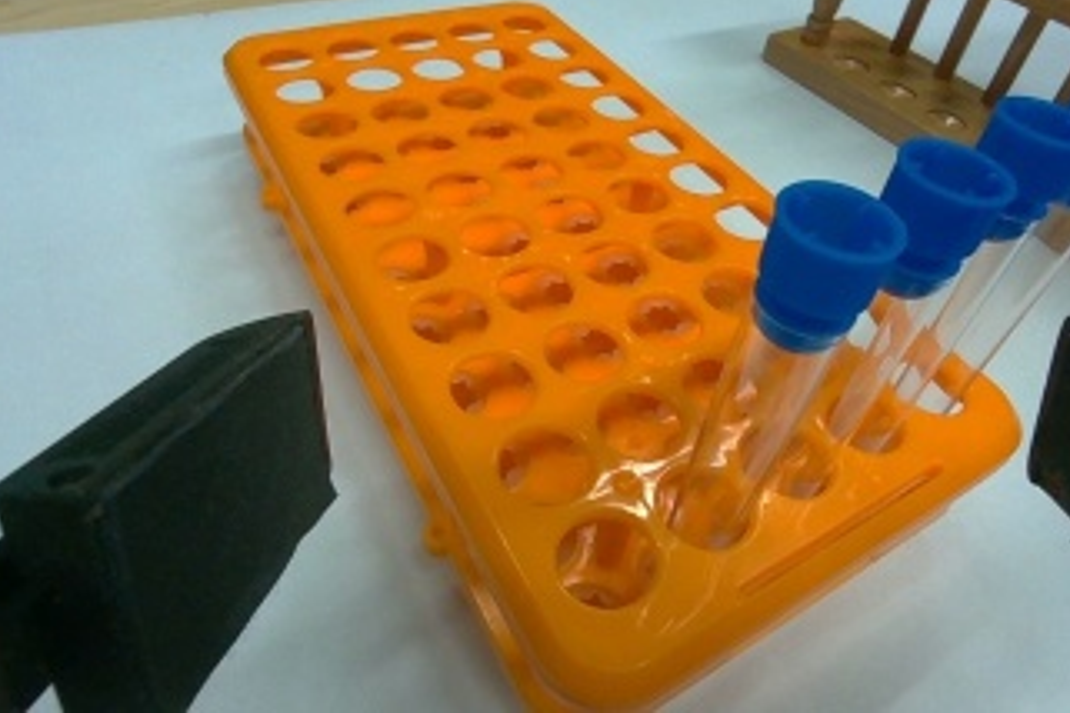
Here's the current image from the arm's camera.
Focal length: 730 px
If the two vertical halves of the frame changed places, would the blue-capped test tube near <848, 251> be found to the left of the centre line?
(A) no
(B) yes
-> (B) yes
To move the blue cap near <818, 294> away from the middle of the image, do I slide it right or left?
(A) right
(B) left
-> (A) right
Scanning the photo from its right edge to its left, does the centre come before or after the blue-capped test tube?
(A) before
(B) after
-> (B) after
Trimming one side off the image so that the blue cap near <818, 294> stays in, which side goes, the left or right?
(A) left
(B) right
-> (A) left
